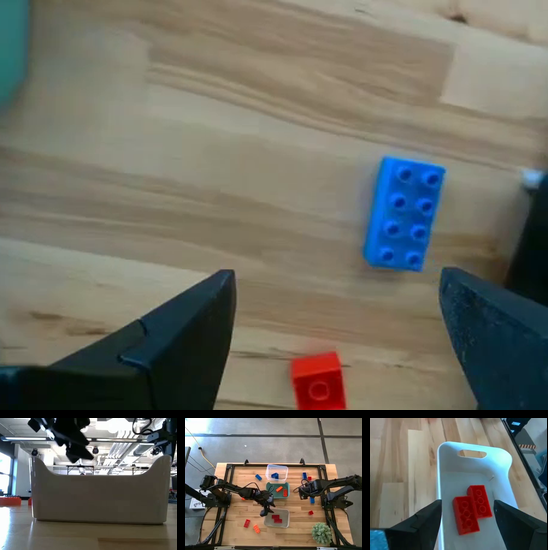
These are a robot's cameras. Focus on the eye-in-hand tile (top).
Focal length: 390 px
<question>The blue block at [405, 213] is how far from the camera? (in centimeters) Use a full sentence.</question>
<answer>The camera sees the blue block at [405, 213] at a depth of 22.9 cm.</answer>
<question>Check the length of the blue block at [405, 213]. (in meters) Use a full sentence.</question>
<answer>The estimate for the length of the blue block at [405, 213] is 0.064 m.</answer>
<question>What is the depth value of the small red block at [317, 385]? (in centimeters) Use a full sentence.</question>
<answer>Looking through the camera, the small red block at [317, 385] is about 24.7 cm away.</answer>
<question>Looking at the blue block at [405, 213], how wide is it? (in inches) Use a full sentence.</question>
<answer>The real-world width of the blue block at [405, 213] is close to 1.5 in.</answer>
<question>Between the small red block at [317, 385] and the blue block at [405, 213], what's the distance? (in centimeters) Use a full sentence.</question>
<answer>distance from the small red block at [317, 385] to the blue block at [405, 213] is roughly 12.1 cm</answer>
